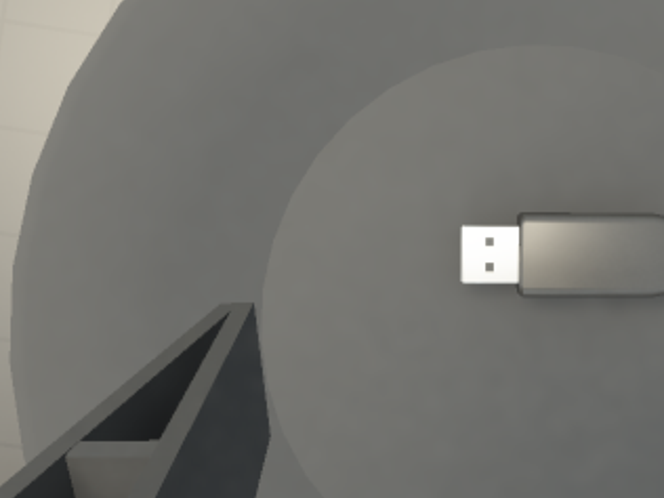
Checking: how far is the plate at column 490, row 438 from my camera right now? 8.1 inches
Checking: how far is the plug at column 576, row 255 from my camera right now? 7.6 inches
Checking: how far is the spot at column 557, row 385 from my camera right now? 8.1 inches
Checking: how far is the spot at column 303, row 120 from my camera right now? 8.1 inches
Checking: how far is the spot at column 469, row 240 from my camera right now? 7.8 inches
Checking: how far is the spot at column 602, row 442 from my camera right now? 8.0 inches
